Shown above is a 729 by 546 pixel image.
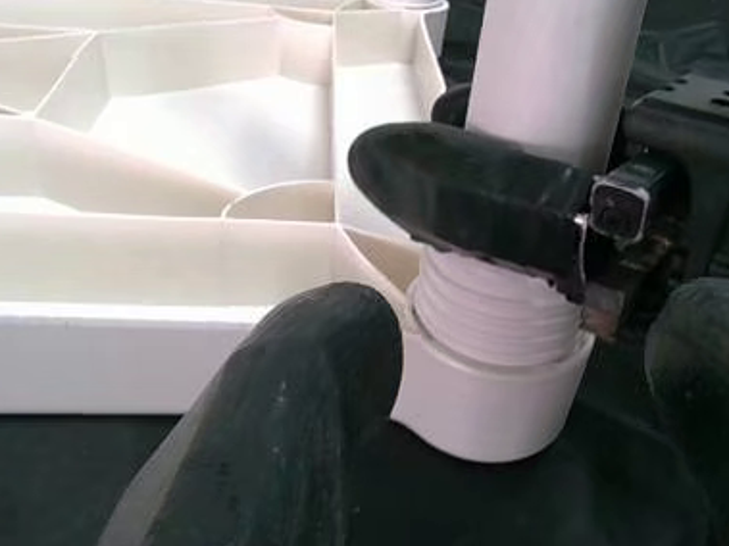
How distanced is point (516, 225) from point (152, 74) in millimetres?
258

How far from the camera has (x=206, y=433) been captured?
66 mm

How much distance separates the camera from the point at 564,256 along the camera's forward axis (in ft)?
0.54

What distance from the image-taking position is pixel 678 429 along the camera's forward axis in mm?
91

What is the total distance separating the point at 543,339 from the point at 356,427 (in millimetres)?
119

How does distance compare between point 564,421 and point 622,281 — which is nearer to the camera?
point 622,281

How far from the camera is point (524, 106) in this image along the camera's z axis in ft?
0.57

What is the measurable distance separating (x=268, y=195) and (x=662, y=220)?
5.17 inches

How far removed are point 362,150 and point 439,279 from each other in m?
0.04

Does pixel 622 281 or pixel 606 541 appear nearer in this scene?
pixel 622 281

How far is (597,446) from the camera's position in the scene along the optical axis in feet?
0.74

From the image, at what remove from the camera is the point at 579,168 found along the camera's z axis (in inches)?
6.98

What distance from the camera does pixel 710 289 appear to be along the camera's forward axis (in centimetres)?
8.7

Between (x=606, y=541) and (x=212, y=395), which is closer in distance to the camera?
(x=212, y=395)

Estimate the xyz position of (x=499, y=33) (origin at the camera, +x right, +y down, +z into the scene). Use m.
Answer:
(0.030, -0.053, 0.172)

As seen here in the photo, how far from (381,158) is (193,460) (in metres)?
0.13

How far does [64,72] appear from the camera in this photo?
1.132 ft

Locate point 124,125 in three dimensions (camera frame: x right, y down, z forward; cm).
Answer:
(-9.9, -6.2, 34.2)

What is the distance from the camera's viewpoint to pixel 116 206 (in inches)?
10.72

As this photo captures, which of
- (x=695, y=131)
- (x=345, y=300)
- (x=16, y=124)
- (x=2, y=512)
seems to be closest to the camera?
(x=345, y=300)

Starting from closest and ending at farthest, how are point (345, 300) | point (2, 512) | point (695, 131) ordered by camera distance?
point (345, 300)
point (695, 131)
point (2, 512)

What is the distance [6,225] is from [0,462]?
6.9 centimetres

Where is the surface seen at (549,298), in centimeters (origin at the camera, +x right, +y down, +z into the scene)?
(4.5, 0.7, 18.8)
